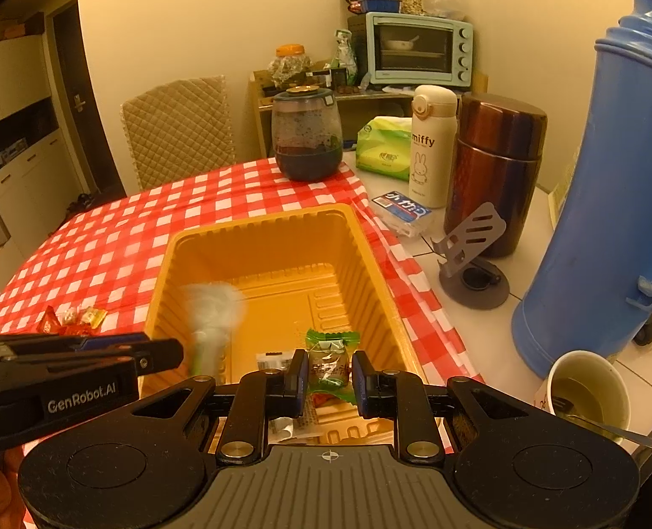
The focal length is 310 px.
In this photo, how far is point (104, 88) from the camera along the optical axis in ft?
3.28

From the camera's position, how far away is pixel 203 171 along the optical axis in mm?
1156

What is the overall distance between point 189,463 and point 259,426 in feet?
0.07

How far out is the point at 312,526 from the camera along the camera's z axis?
0.04 metres

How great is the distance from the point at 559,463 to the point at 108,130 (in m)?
1.66

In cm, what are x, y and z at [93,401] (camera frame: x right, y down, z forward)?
(-8.5, 4.8, 8.4)

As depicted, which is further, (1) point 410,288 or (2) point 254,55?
(2) point 254,55

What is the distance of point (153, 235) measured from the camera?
47.0 centimetres

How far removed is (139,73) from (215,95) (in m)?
0.45

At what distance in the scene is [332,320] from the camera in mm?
316

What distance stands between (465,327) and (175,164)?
1188 mm

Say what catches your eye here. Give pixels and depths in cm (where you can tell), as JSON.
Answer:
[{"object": "spoon", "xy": [614, 430]}, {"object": "green-wrapped candy", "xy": [331, 362], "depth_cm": 13.5}]

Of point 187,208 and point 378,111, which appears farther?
point 378,111

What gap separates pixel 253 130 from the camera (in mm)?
1315

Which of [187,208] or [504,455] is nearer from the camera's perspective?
[504,455]

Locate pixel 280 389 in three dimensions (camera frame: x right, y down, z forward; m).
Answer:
(-0.014, 0.037, 0.090)

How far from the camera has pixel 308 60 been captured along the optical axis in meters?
1.05

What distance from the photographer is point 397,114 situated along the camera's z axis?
3.694 feet
